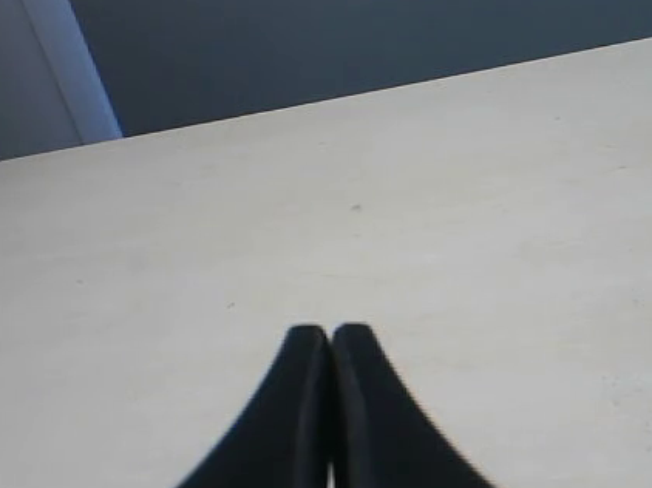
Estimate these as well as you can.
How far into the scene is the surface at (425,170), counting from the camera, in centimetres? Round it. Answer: ~55 centimetres
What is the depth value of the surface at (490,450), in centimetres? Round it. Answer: ~34 centimetres
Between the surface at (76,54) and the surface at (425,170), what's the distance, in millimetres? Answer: ~602 millimetres
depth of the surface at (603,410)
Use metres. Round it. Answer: ~0.34 metres
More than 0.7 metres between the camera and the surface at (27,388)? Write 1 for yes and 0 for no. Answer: 0
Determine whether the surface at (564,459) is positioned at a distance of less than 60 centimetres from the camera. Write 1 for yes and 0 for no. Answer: 1
